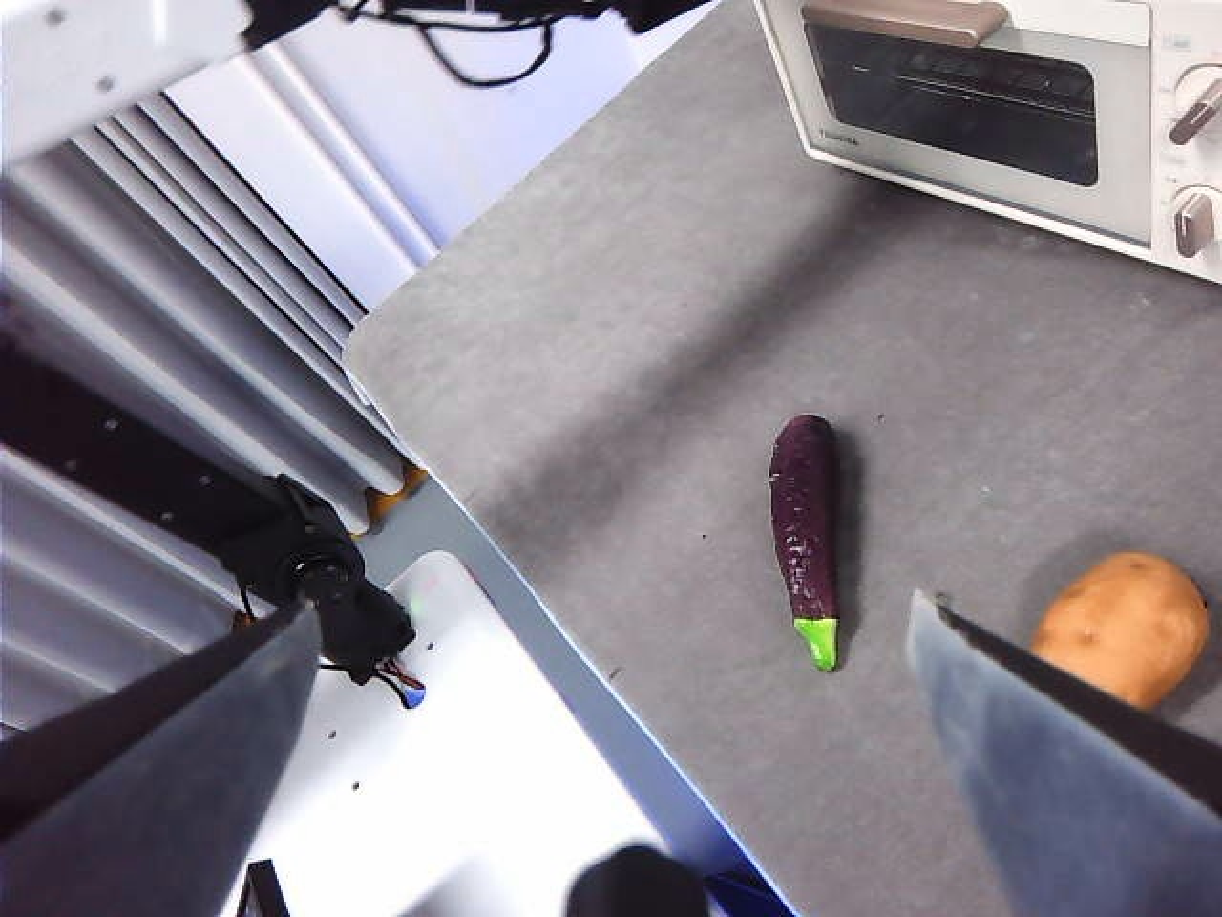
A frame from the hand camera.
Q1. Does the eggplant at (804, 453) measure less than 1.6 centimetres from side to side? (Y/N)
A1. N

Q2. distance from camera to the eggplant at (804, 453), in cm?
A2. It's roughly 54.2 centimetres from the lens.

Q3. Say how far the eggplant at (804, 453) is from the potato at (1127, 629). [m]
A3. The distance is about 0.206 metres.

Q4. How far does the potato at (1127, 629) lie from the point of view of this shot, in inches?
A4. Depth: 15.4 inches.

